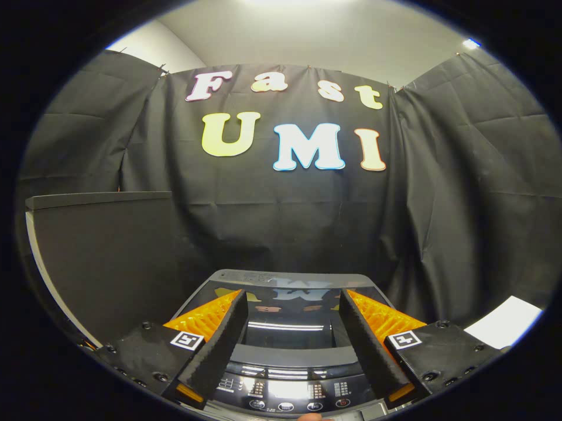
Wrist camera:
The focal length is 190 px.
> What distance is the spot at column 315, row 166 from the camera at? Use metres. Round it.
0.89 m or so.
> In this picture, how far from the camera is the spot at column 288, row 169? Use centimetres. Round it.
It's 89 cm away.
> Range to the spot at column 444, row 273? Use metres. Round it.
The camera is 0.55 m from the spot at column 444, row 273.
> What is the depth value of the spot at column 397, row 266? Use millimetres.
It's about 893 mm away.
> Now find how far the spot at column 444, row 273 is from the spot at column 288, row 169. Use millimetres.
About 914 mm, straight-line.
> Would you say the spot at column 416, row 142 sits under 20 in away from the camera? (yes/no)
no
